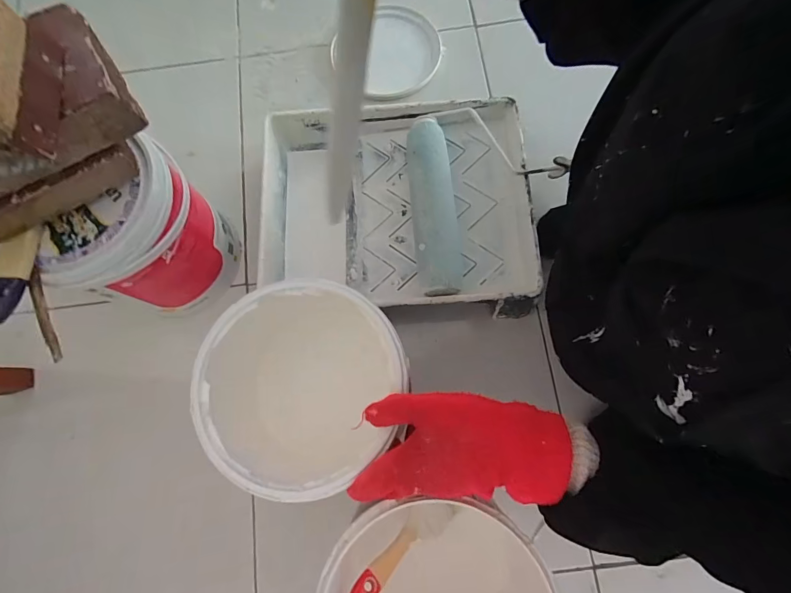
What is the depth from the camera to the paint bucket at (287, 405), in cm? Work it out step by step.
Edge pixels: (300, 280), (300, 503)
Actual span across the line of sight ≈ 22.9 cm
Span in the image = 503 - 280 = 223 px
Focal length ≈ 370 px
Distance = focal length × actual span / span in the image = 370 × 22.9 / 223 = 38.0 cm
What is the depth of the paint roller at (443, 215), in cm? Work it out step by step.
Edge pixels: (460, 107), (458, 293)
Actual span across the line of sight ≈ 24.4 cm
Span in the image = √((460 - 458)² + (293 - 107)²) = 186 px
Distance = focal length × actual span / span in the image = 370 × 24.4 / 186 = 48.5 cm
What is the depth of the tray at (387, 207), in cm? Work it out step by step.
Edge pixels: (260, 207), (532, 207)
Actual span across the line of sight ≈ 38.4 cm
Span in the image = 532 - 260 = 272 px
Distance = focal length × actual span / span in the image = 370 × 38.4 / 272 = 52.2 cm
